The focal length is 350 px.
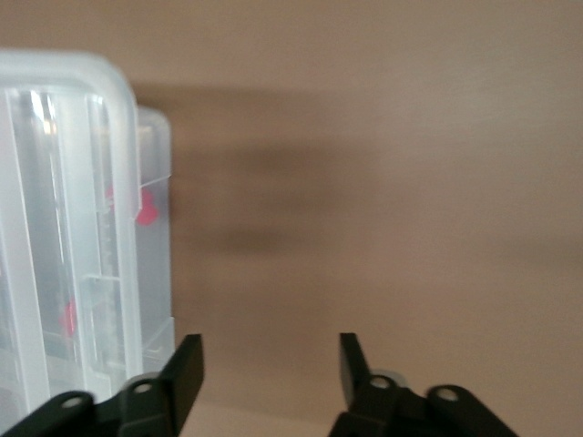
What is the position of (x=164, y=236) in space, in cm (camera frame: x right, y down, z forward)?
(-16.2, 2.0, 44.0)

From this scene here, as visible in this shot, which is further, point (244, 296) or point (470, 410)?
point (244, 296)

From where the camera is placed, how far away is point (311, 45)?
363 millimetres

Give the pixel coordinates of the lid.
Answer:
(64, 228)

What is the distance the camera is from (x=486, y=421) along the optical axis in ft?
0.301

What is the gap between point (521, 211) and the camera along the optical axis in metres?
0.366

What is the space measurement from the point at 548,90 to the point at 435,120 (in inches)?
4.14

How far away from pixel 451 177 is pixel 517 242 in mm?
101

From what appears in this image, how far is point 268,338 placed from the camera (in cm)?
45.6

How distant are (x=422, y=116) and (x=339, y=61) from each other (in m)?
0.102

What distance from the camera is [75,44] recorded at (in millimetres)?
406

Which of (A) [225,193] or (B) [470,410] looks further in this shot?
(A) [225,193]

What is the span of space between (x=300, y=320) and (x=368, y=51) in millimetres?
316

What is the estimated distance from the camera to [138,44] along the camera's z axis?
393 mm

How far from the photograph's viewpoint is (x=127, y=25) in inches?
15.37

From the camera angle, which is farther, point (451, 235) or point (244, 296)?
point (244, 296)

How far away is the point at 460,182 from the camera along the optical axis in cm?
37.0

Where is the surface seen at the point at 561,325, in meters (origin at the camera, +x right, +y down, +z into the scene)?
(0.297, 0.117, 0.387)
